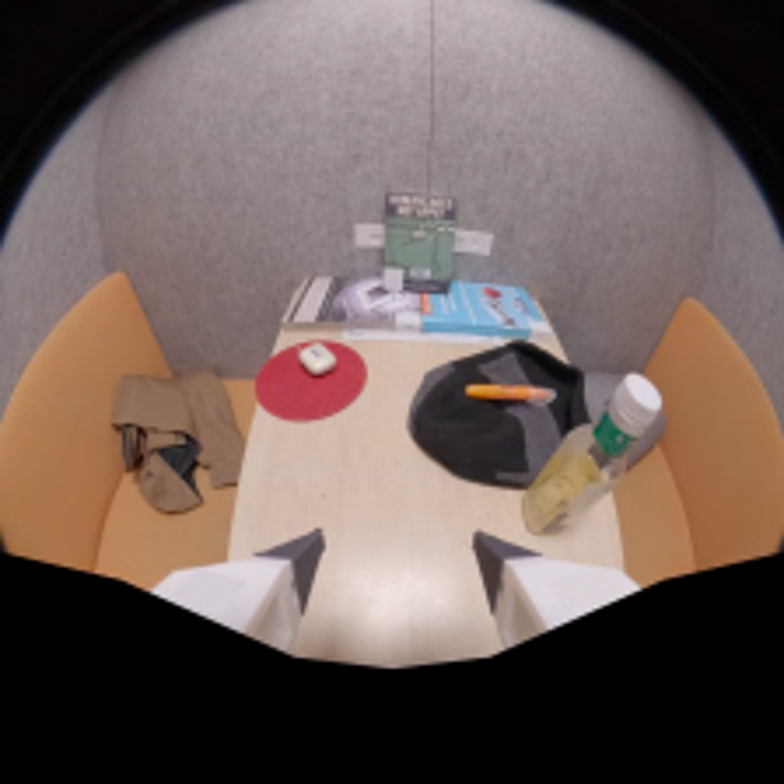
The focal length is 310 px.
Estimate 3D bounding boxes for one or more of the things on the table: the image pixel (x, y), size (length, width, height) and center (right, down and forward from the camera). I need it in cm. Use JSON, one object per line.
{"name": "clear plastic bottle", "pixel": [589, 460], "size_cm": [6.2, 4.7, 20.2], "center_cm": [16.6, 7.4, 22.8]}

